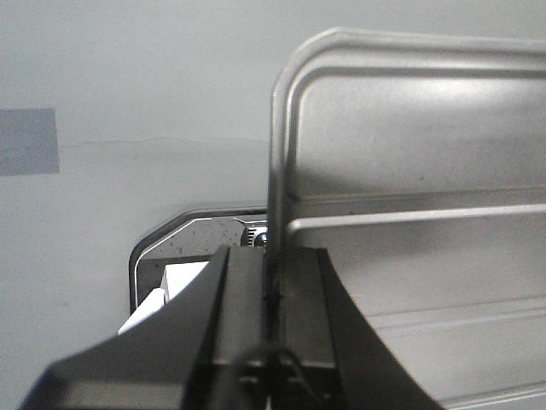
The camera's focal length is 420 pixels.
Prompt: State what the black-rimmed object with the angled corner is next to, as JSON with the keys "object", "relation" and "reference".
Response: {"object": "black-rimmed object", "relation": "next to", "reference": "silver metal tray"}

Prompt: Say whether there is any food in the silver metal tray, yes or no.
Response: No, none visible.

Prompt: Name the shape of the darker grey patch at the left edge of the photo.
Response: Roughly rectangular

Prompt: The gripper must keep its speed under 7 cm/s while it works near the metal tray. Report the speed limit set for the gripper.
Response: The gripper must stay under 7 cm/s.

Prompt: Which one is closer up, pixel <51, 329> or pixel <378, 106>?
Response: Pixel <378, 106>, it seems.

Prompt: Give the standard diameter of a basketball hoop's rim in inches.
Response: A standard basketball rim is 18 inches in diameter.

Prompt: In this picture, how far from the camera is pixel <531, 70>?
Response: Close to 15.3 centimeters.

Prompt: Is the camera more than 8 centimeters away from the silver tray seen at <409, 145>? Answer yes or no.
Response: yes

